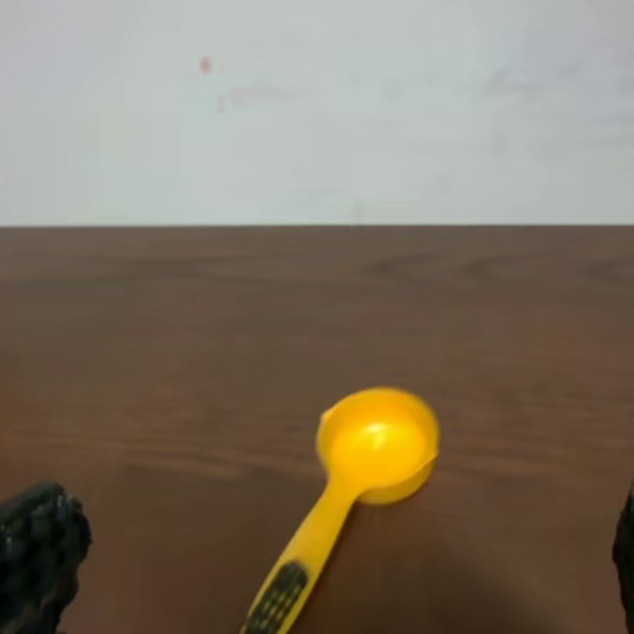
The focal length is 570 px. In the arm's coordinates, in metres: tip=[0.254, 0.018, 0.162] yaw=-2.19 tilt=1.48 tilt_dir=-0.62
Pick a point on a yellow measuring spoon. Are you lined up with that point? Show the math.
Yellow measuring spoon: pixel (375, 441)
Spot straight below the gripper: below the picture
Gap right in the picture: about 0.008 m
Gap up in the picture: about 0.185 m
Picture right, in the arm's axes = (cos(yaw), sin(yaw)) = (cos(-2.19), sin(-2.19)) = (-0.580, -0.814)
Picture up, in the arm's axes = (-sin(yaw), cos(yaw)) = (0.814, -0.580)
Move = gap right * picture right + gap up * picture up = 0.008 * (-0.580, -0.814) + 0.185 * (0.814, -0.580) = (0.146, -0.114) m
New position = tip + move = (0.254, 0.018) + (0.146, -0.114) = (0.400, -0.096) m
Distance to move = sqrt(0.146^2 + (-0.114)^2) = 0.185 m
Lined up (within 0.02 m)? 0.185 >= 0.02, so no
